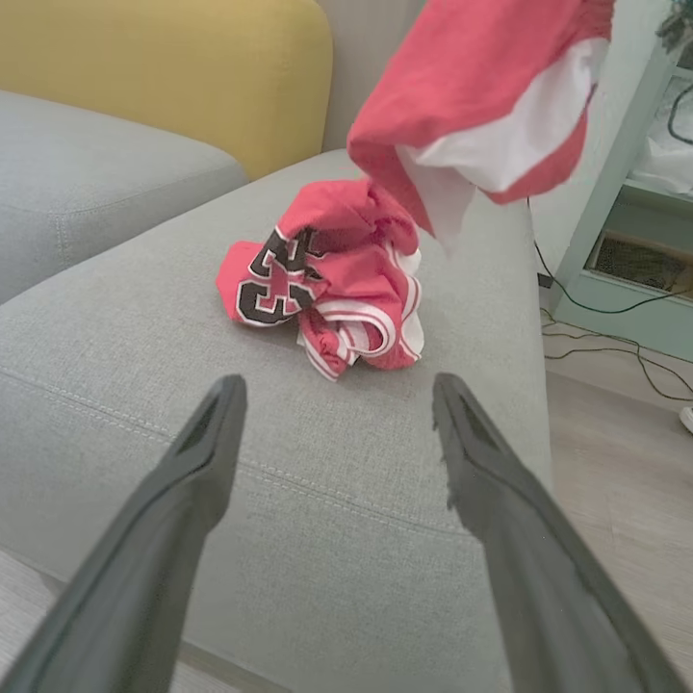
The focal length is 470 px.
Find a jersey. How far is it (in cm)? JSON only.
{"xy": [316, 279], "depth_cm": 37.8}
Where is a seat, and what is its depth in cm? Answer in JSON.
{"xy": [123, 384], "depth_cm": 38.1}
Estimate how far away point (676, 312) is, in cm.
129.0
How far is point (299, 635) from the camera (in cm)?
36.3
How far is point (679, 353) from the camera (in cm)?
133.4
